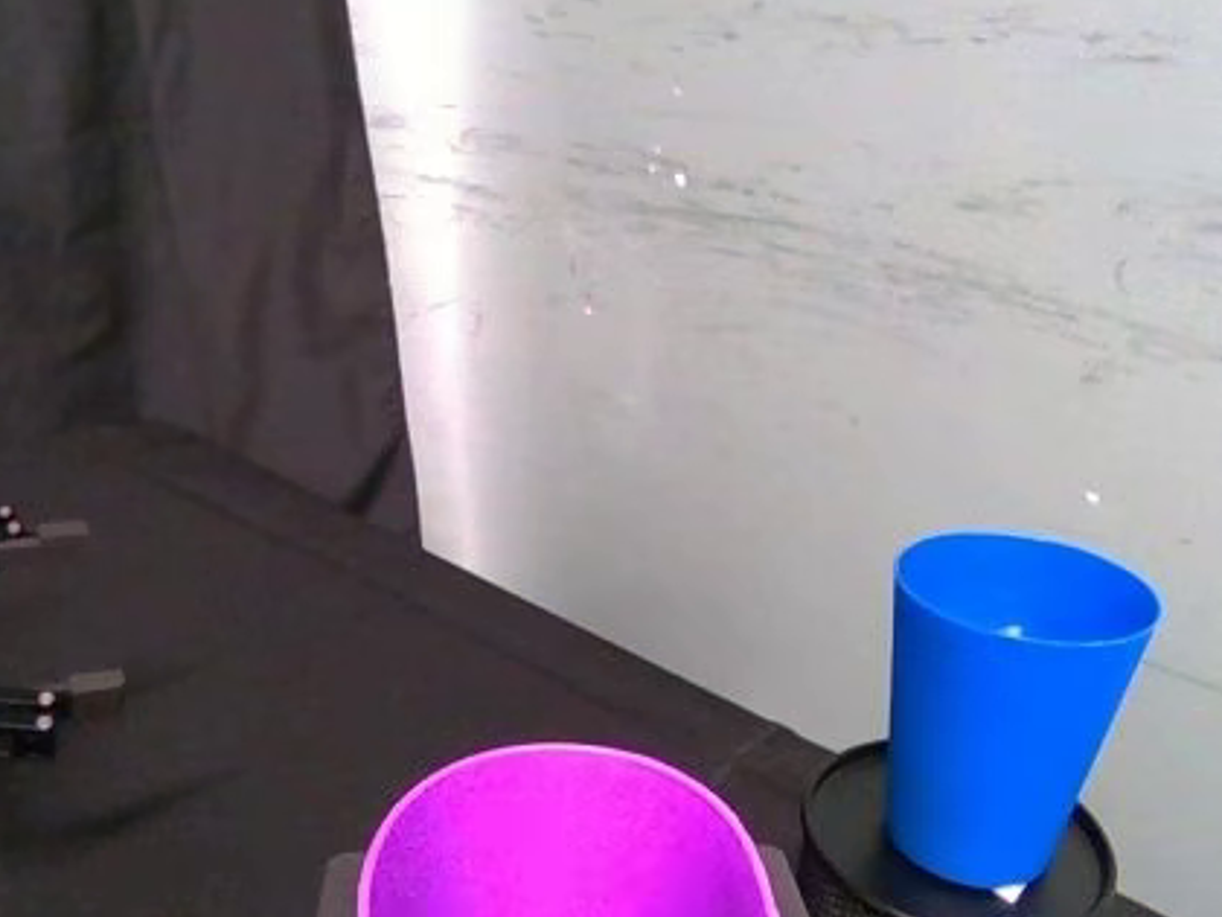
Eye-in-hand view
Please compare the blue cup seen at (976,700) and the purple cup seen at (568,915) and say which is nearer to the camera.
purple cup

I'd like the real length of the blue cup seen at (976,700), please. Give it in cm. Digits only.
9.5

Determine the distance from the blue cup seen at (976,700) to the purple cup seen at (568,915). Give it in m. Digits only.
0.153

